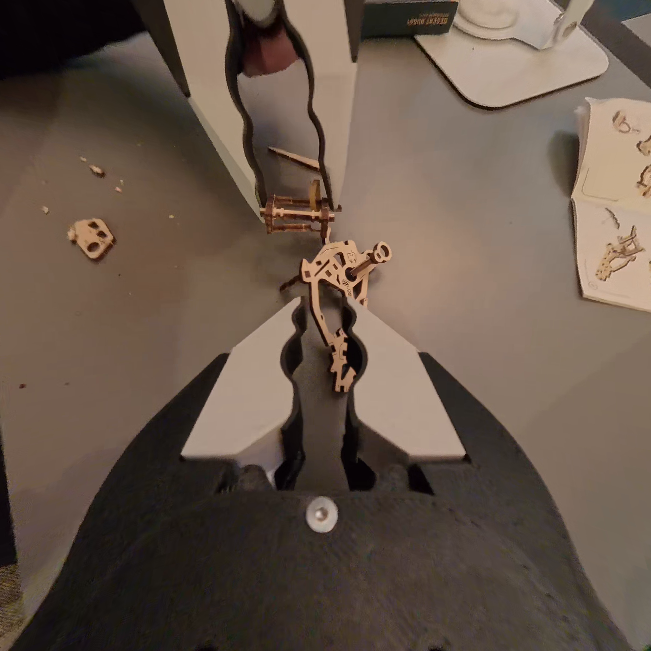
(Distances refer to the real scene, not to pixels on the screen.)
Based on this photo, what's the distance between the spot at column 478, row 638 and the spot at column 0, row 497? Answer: 22.8 cm.
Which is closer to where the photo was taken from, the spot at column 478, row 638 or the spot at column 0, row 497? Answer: The spot at column 478, row 638.
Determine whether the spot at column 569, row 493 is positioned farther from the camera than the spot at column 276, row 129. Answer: No.
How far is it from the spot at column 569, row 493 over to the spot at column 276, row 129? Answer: 32.1 cm.
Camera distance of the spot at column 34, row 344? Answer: 16.3 cm.
